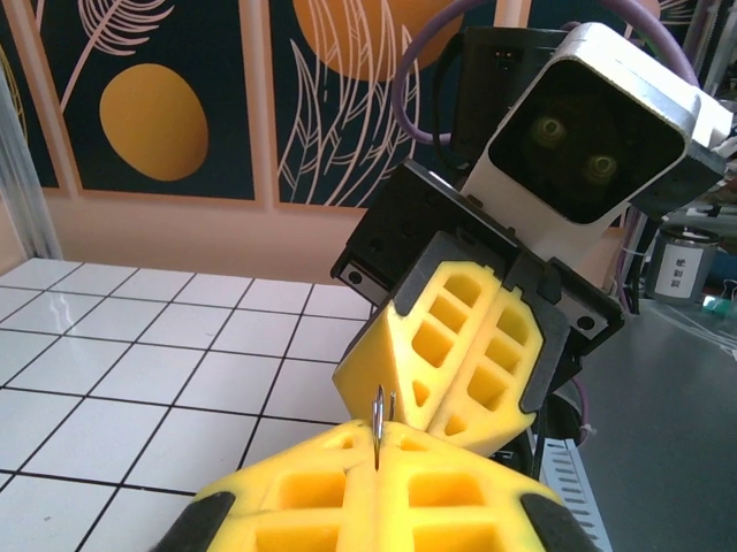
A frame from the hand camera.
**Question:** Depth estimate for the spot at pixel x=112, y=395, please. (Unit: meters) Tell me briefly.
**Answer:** The distance from the camera to the spot at pixel x=112, y=395 is 0.507 m.

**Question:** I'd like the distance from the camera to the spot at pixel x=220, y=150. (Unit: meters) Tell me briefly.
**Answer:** The spot at pixel x=220, y=150 has a depth from the camera of 0.727 m.

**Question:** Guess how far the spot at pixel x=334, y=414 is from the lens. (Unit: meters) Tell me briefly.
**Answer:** Seen from the camera, the spot at pixel x=334, y=414 lies at a depth of 0.496 m.

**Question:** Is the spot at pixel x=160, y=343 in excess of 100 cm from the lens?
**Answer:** no

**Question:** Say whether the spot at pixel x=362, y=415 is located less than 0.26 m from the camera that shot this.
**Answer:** yes

